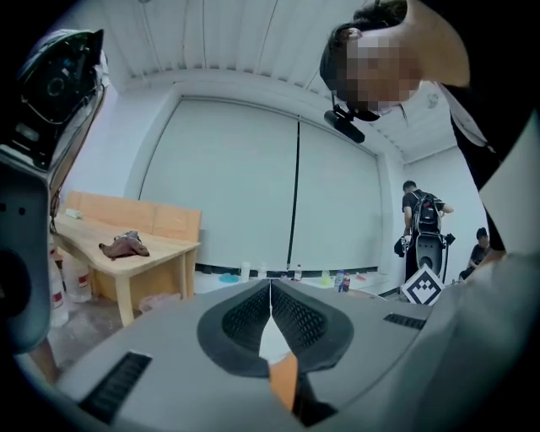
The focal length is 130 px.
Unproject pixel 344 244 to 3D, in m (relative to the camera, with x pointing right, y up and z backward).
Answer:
(1.005, -0.358, -1.542)

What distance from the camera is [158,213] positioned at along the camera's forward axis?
87.0cm

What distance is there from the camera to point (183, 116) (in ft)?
4.008

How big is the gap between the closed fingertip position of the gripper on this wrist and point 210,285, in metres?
1.161

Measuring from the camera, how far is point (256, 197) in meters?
1.326

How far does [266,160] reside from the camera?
1413 mm

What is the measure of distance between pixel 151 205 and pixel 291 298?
1.301 m

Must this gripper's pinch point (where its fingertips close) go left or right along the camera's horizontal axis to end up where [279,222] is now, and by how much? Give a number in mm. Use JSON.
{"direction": "right", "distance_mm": 101}

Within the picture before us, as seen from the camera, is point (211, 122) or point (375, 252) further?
point (375, 252)

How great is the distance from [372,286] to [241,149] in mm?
2381

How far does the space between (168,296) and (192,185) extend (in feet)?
3.363

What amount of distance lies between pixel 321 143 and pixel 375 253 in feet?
6.391

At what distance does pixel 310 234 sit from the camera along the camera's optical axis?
143.1 cm

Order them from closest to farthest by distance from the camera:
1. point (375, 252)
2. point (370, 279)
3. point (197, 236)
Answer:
1. point (197, 236)
2. point (370, 279)
3. point (375, 252)

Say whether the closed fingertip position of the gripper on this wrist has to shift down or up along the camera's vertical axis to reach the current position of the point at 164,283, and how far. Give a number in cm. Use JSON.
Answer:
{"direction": "down", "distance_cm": 47.4}

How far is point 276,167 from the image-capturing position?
143.5 cm

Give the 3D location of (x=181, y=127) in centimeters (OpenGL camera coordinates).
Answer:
(-108.9, 111.9, -120.3)

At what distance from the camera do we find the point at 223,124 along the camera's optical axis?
1342 millimetres

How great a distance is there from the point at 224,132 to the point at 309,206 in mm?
1360

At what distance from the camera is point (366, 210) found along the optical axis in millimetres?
1741

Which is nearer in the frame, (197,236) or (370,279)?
(197,236)

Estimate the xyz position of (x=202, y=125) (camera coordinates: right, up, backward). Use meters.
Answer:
(-0.838, 1.152, -1.272)

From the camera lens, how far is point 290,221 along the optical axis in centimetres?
139.0

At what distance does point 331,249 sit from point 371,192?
134.4 centimetres

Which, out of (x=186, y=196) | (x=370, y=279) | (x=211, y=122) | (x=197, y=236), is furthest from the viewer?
(x=370, y=279)

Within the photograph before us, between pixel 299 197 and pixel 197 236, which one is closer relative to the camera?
pixel 197 236

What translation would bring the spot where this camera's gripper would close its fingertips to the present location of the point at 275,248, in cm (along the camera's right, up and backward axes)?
(5.4, -27.0, -119.6)
